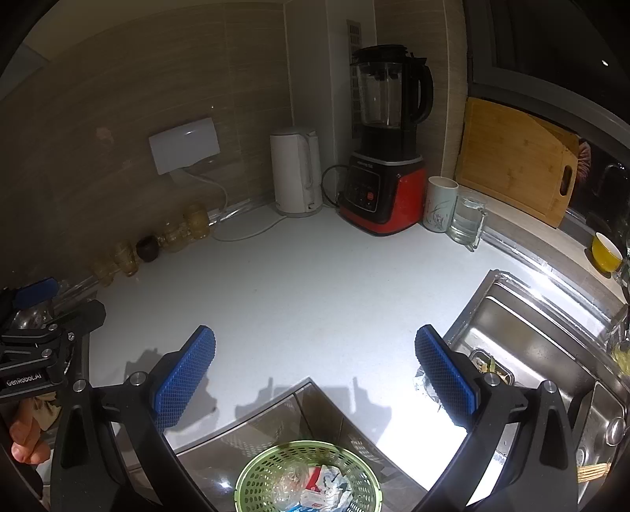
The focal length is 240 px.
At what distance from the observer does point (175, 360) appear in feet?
0.256

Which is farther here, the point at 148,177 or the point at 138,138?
the point at 148,177

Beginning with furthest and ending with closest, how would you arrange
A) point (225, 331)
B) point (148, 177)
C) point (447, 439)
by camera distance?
point (148, 177) → point (225, 331) → point (447, 439)

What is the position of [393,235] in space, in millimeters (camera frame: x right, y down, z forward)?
(206, -62, 607)

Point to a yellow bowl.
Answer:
[606,246]

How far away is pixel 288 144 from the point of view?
0.586m

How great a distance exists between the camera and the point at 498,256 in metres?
0.506

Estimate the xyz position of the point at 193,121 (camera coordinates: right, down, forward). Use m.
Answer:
(-0.337, -0.383, 0.536)

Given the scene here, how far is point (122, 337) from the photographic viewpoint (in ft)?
1.259

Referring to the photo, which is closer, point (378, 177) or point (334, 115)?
point (378, 177)

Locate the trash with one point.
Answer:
(319, 490)

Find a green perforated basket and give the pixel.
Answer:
[252,479]

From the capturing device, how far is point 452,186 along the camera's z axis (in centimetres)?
56.2

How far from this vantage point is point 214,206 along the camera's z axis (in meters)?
0.717

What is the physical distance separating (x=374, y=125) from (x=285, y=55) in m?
0.419

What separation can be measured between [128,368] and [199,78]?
0.728 metres

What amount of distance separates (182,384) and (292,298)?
38.7cm

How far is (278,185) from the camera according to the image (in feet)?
2.236

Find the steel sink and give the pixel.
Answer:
[551, 339]

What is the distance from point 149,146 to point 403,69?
26.07 inches

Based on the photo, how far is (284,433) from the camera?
14.90 inches
